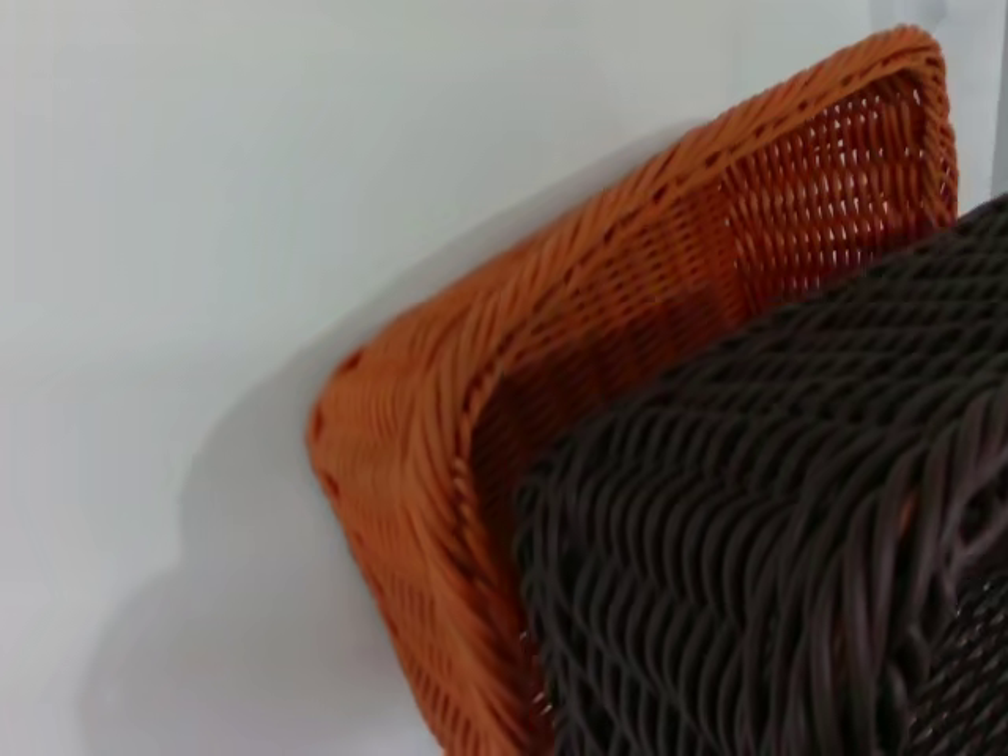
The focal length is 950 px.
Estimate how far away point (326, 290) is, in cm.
28.7
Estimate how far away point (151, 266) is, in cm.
24.9
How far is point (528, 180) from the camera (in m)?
0.341
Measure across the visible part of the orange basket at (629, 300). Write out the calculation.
Physical size: about 23.6 cm
Edges: (389, 630), (819, 63)
Apparent size = sqrt((819 - 389)^2 + (630 - 63)^2) = 712 px
